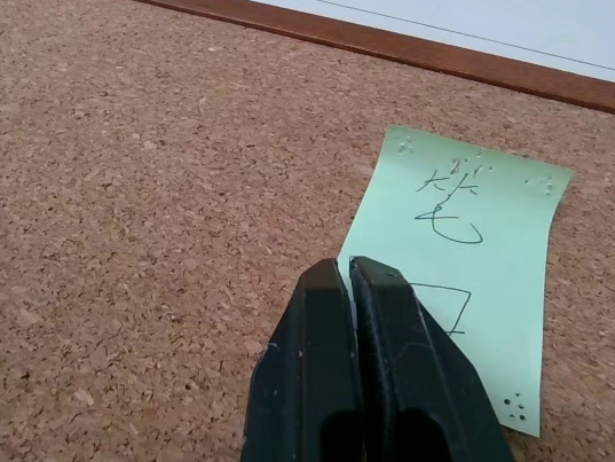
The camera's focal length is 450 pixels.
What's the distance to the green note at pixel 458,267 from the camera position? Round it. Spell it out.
eleven centimetres
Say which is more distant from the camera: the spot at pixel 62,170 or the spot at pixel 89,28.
the spot at pixel 89,28
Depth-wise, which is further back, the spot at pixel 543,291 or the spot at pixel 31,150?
the spot at pixel 31,150
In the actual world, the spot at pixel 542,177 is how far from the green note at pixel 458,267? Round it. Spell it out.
four centimetres
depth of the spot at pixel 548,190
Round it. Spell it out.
thirteen centimetres
